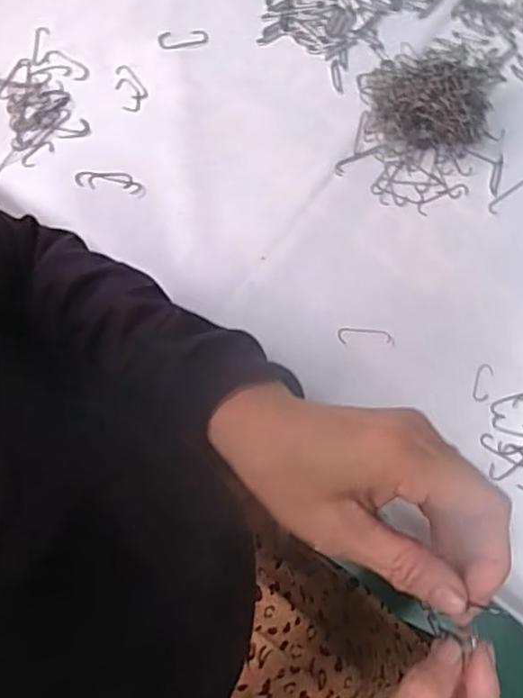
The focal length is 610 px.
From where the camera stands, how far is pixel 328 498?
23.3cm

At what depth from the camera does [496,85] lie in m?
0.494

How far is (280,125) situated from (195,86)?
85mm

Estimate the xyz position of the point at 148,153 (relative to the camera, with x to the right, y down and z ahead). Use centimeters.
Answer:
(-8.9, -16.5, 53.1)

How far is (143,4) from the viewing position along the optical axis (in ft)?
1.847

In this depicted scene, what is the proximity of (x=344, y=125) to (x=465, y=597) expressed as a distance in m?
0.405

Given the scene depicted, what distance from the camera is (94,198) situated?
1.729ft

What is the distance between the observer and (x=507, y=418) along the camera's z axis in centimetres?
43.3

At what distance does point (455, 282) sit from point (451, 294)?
11mm

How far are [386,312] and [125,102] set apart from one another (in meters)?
0.293

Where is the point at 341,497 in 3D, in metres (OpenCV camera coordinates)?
(0.033, 0.056, 0.231)

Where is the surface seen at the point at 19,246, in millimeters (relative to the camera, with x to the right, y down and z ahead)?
(-127, -57, 359)

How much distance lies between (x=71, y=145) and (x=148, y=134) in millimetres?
66

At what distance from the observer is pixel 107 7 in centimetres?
57.2

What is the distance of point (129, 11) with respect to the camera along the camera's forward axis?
56.4cm

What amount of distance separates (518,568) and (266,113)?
414mm

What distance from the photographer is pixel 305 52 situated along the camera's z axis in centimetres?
53.3

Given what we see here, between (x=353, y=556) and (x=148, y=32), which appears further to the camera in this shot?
(x=148, y=32)

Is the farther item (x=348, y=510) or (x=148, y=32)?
(x=148, y=32)

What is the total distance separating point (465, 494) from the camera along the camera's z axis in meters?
0.217
